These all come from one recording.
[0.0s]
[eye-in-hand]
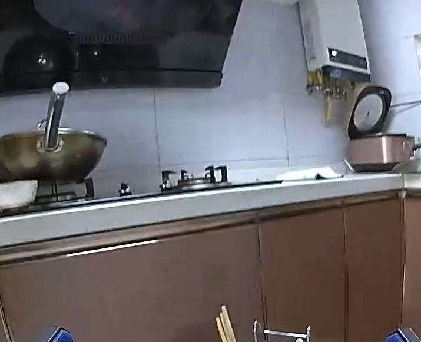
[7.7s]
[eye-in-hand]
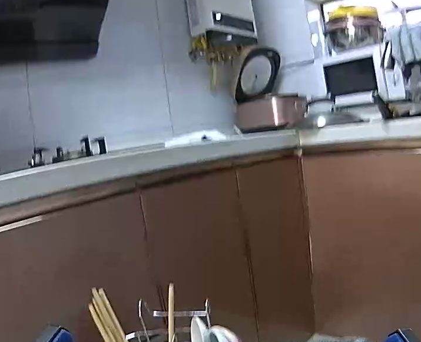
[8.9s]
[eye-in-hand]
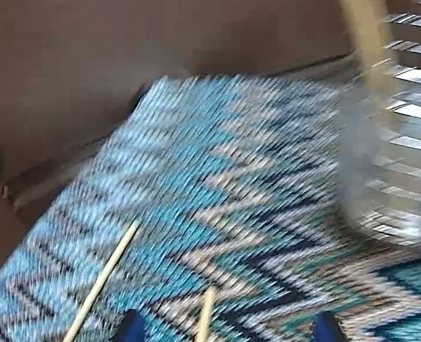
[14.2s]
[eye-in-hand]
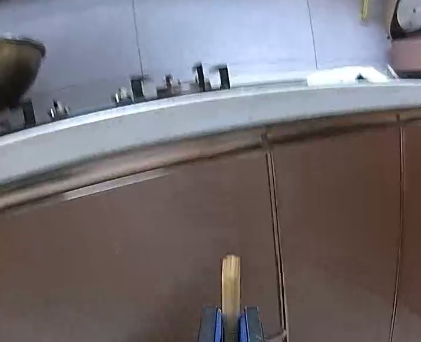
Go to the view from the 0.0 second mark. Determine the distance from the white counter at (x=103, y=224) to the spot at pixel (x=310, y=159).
roughly 47.3 inches
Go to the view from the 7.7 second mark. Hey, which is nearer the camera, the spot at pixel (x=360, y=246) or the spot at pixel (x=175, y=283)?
The spot at pixel (x=175, y=283).
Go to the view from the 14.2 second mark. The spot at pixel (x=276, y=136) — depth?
Around 19.4 inches.
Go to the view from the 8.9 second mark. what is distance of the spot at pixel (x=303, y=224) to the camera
Roughly 9.9 inches from the viewpoint.
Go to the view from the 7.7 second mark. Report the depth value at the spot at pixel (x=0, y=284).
Its depth is about 19.8 inches.
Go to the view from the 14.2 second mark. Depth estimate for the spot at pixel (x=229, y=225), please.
19.1 inches, roughly.
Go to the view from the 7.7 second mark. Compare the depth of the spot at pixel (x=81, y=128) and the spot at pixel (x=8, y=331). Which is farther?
That's the spot at pixel (x=81, y=128).
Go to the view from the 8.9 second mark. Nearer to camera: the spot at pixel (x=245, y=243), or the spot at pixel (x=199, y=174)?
The spot at pixel (x=245, y=243) is nearer the lens.
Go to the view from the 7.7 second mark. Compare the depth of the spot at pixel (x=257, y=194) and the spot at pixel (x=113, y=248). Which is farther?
The more distant is the spot at pixel (x=257, y=194).
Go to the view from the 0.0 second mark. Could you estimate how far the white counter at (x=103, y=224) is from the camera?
25.5 inches from the camera.
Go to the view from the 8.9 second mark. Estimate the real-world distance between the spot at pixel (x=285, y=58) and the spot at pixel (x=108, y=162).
12.4 inches
